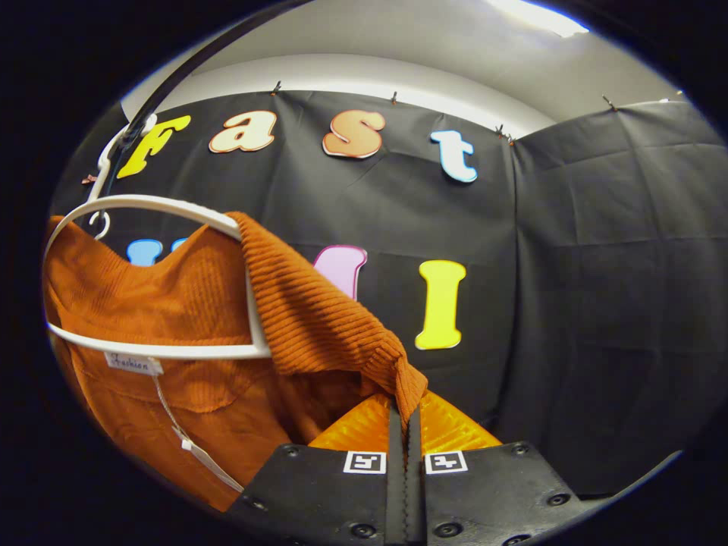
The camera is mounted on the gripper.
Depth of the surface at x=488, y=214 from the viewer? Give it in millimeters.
793 mm
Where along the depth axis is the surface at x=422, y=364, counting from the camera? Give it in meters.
0.65 m
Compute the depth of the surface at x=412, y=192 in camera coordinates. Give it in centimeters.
72 cm
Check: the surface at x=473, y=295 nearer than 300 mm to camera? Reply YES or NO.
NO
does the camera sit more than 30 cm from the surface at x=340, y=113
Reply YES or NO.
YES
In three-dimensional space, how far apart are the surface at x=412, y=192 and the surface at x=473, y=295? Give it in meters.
0.43 m
